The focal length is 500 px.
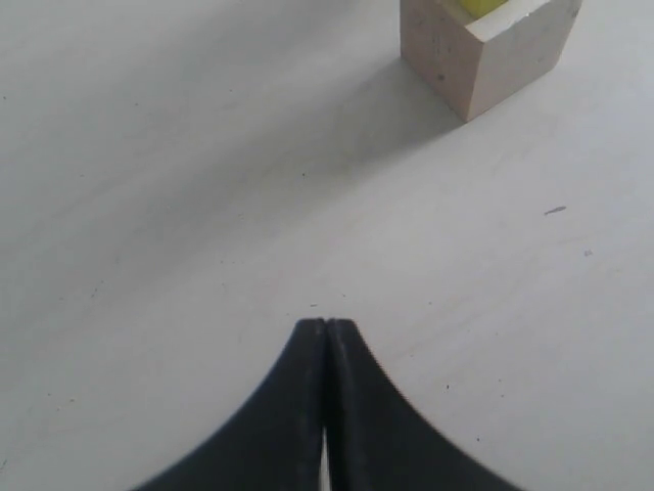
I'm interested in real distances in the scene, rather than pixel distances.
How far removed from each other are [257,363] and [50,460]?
134 mm

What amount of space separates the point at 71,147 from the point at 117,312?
144mm

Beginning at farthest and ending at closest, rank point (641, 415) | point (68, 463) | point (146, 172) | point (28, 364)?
point (146, 172), point (28, 364), point (68, 463), point (641, 415)

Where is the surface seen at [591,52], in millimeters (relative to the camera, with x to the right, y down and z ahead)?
(188, -120, 360)

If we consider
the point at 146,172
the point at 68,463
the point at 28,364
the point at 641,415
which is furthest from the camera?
the point at 146,172

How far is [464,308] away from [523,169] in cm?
10.3

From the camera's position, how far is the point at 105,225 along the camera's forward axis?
0.36m

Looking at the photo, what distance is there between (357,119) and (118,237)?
19.0 centimetres

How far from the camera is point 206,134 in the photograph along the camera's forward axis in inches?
14.93

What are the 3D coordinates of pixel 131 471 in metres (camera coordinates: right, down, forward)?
(-0.112, 0.143, 0.293)

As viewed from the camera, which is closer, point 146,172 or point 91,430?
point 91,430

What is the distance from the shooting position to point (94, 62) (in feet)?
1.39

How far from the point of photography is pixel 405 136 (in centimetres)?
35.5

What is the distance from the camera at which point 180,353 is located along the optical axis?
31.6 centimetres

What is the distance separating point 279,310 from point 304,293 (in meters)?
0.02

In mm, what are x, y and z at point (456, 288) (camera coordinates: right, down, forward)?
(80, 40, 307)

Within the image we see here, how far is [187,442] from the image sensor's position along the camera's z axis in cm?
29.4

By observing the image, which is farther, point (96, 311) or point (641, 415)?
point (96, 311)

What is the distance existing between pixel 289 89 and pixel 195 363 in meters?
0.21

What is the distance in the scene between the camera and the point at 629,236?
12.01 inches

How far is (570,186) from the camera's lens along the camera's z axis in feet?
1.06

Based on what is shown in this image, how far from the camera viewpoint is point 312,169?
355 mm

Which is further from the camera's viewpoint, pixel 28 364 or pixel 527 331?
pixel 28 364
